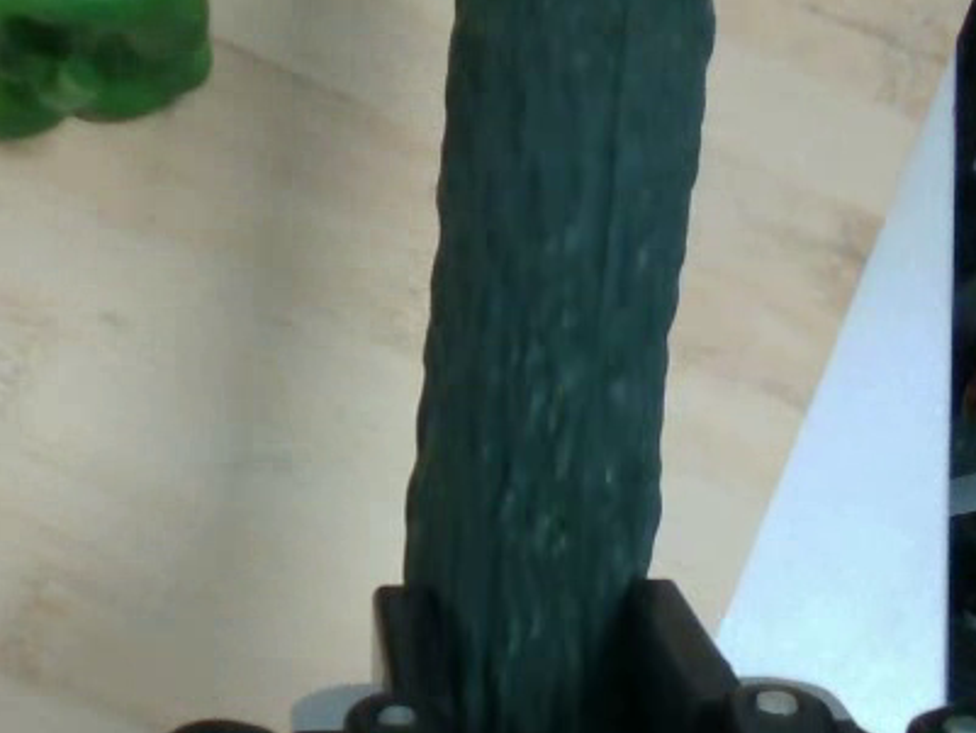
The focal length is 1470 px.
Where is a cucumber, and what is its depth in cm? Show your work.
Location: (558, 359)
Endpoints: (423, 384), (663, 403)
Size in pixels = sqrt((663 - 423)**2 + (403 - 384)**2) = 241 px
Physical size ~ 3.2 cm
Distance from the camera = focal length * physical size / size in pixels = 1470 * 3.2 / 241 = 19.5 cm
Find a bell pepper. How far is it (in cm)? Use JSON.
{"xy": [37, 20], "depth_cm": 26.8}
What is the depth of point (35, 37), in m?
0.276
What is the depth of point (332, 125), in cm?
32.8
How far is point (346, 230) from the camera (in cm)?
32.5
